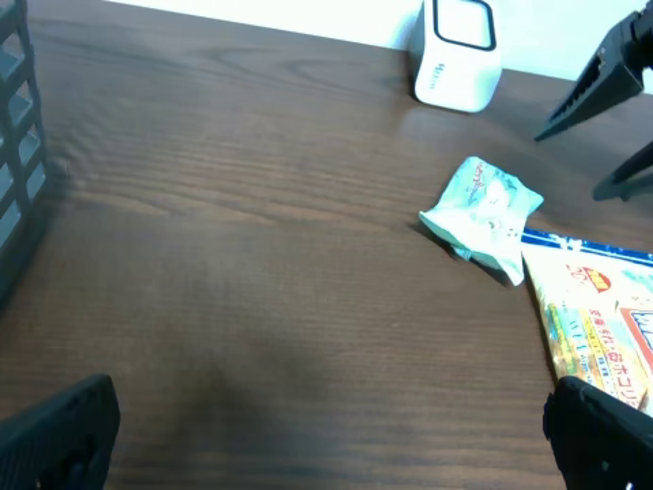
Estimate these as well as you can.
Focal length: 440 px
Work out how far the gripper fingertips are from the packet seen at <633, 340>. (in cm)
25.3 centimetres.
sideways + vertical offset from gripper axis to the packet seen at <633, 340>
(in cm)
Right: 18.6 centimetres / down: 9.6 centimetres.
